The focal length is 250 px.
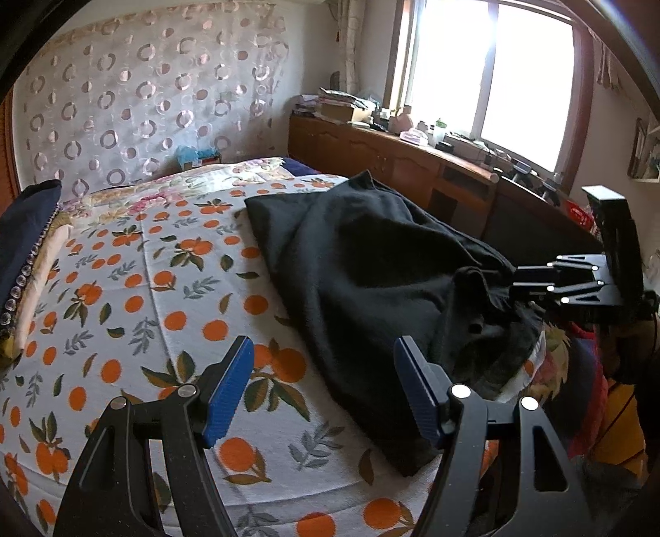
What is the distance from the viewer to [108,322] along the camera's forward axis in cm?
15.7

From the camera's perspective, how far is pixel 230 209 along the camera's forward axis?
325mm

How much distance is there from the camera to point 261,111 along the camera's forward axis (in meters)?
1.718

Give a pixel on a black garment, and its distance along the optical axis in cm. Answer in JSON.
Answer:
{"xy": [362, 268], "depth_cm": 24.8}

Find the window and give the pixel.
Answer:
(491,70)

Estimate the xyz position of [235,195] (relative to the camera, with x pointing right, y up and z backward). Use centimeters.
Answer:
(-13.6, 12.8, -36.4)

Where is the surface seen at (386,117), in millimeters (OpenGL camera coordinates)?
(466, 1178, -1562)

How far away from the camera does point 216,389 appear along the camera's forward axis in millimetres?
81

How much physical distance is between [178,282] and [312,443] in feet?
0.582

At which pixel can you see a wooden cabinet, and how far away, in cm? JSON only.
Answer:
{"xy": [412, 165], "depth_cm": 129.7}

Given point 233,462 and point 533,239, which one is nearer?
point 233,462

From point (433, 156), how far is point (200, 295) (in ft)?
4.524

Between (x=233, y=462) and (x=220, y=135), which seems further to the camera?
(x=220, y=135)

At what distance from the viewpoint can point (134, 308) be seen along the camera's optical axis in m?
0.175

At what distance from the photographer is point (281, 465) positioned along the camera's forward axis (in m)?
0.111

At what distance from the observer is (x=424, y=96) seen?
1395 mm

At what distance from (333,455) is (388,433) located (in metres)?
0.035

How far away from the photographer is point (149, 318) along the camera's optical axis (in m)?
0.171

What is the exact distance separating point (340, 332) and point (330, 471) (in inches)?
3.85

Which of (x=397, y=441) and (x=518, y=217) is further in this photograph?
(x=518, y=217)
